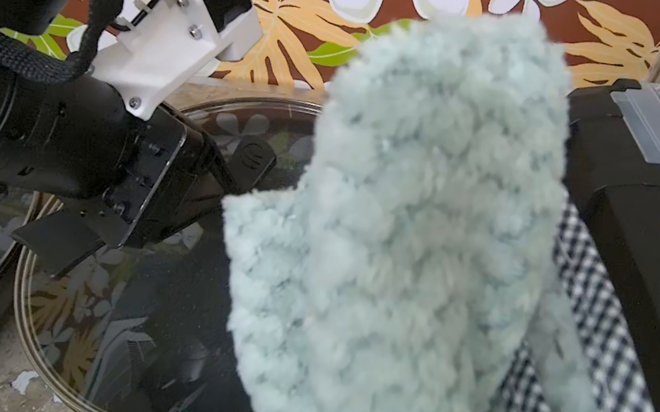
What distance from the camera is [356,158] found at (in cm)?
6.7

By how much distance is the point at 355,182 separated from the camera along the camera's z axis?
0.223 feet

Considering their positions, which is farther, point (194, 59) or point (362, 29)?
point (362, 29)

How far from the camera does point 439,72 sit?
66 mm

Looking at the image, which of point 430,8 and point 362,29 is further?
point 362,29

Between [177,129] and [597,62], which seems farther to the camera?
[597,62]

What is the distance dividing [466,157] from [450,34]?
18 mm

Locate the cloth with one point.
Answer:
(399, 237)

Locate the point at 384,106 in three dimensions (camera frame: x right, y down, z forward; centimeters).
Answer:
(0.9, -1.4, 6.6)

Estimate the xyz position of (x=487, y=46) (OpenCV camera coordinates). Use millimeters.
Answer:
(25, -23, 67)

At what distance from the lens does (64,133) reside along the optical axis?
0.21 m

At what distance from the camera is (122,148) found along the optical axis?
0.24m

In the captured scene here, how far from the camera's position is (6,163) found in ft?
0.66

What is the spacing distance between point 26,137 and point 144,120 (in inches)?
2.22

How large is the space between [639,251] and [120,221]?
0.30 meters

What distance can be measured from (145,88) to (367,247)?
0.22m

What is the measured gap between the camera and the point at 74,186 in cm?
23.3

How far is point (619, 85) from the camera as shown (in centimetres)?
34.5
